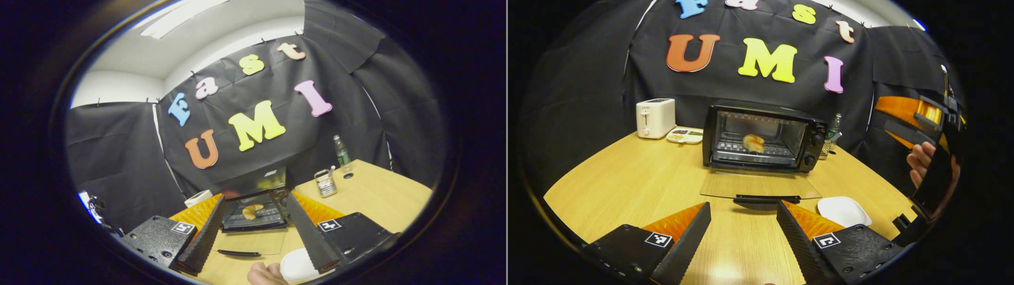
Q1. Find the real distance, not the image one, between point (810, 231) and the toaster at (655, 118).
A1. 575 mm

Q2. How far is point (801, 243) from me, looking through this camera?
A2. Somewhere near 78 mm.

Q3. Where along the depth axis is the toaster at (655, 118), counting from the camera?
A3. It's 445 mm away.

